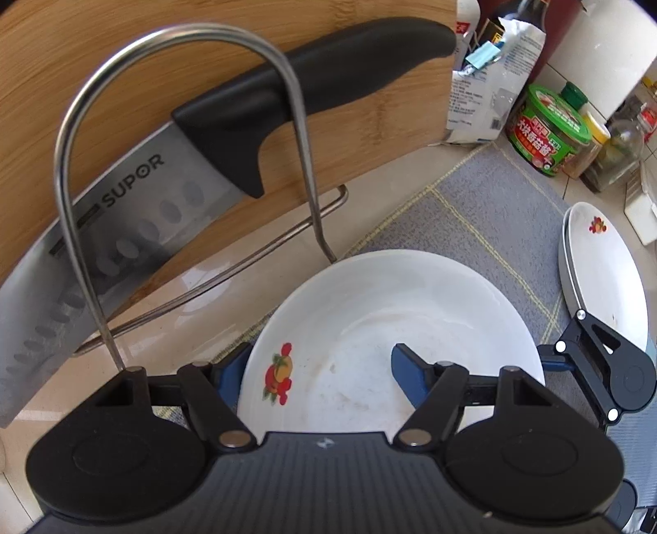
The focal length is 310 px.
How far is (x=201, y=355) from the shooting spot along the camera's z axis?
0.154 metres

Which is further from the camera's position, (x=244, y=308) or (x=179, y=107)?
(x=244, y=308)

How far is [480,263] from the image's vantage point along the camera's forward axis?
21.7 centimetres

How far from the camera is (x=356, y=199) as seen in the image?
0.217 meters

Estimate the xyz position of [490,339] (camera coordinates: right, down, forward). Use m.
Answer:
(0.103, 0.040, 0.169)

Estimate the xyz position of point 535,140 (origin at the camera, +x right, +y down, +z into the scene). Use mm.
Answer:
(248, -160, 274)

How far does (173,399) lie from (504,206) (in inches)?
11.56

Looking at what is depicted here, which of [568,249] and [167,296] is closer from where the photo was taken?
[167,296]

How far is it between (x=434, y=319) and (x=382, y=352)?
0.038 m

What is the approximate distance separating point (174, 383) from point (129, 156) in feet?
0.237

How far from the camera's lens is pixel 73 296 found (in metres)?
0.079

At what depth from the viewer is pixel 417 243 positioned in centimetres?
21.3

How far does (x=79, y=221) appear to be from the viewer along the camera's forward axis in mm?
68

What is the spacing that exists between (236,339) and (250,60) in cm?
13.5

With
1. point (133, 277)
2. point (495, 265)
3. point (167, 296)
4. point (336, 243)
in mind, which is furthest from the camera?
point (495, 265)

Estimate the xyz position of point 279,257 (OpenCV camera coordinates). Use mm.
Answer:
(-28, -11, 186)

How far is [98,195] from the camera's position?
2.67 inches

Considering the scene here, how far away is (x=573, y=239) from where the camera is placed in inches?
9.19

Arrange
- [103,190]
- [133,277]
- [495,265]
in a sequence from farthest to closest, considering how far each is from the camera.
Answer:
[495,265] → [133,277] → [103,190]

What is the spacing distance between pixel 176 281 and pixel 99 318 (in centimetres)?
7.3

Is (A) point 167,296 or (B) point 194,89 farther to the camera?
(A) point 167,296

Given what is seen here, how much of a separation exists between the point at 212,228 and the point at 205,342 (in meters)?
0.073

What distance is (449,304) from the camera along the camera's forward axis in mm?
175
